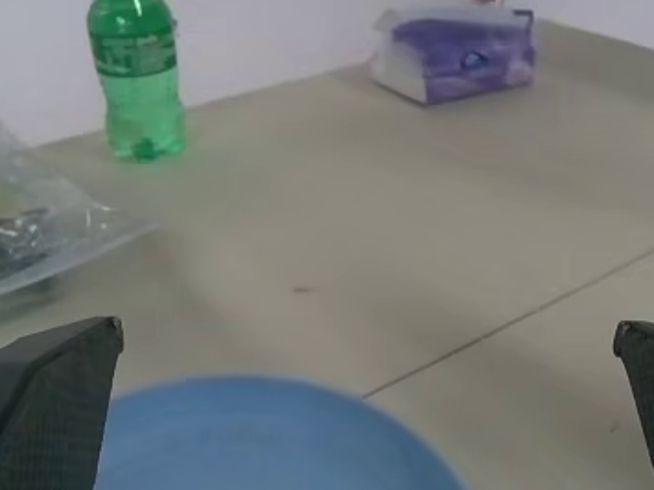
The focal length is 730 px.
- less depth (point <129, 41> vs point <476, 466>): point <476, 466>
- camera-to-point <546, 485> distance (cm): 28.9
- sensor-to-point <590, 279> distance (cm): 42.7
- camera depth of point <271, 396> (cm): 32.5
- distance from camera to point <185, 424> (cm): 31.8
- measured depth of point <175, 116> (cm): 59.0
